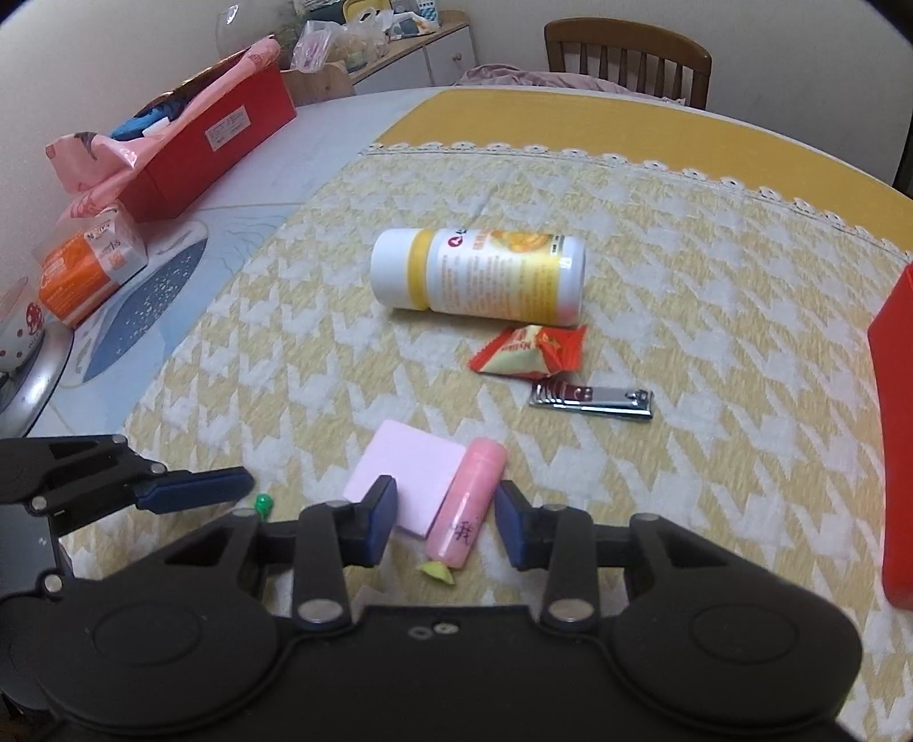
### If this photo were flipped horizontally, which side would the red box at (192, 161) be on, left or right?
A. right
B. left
A.

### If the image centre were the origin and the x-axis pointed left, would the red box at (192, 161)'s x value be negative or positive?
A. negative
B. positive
B.

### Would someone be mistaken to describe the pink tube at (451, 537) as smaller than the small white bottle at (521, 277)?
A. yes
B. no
B.

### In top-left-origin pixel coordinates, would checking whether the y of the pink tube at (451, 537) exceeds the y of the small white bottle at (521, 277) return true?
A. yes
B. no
A.

